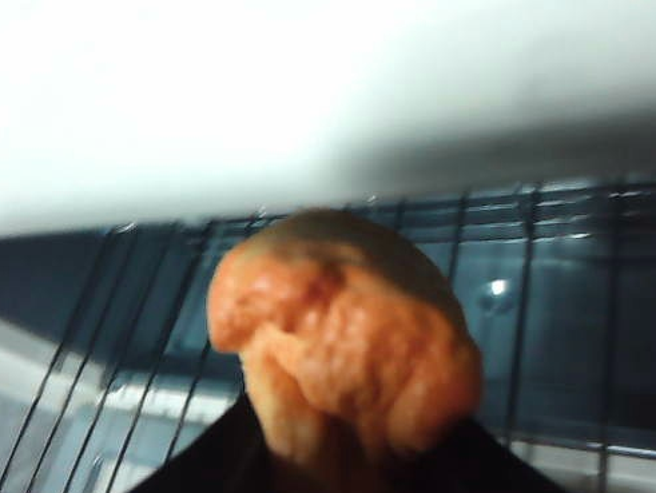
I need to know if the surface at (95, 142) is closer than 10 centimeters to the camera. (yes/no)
yes
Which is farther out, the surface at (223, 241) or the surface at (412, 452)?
surface at (223, 241)
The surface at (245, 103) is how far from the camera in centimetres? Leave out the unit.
6.6
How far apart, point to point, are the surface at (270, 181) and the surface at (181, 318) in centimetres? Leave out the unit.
27.0
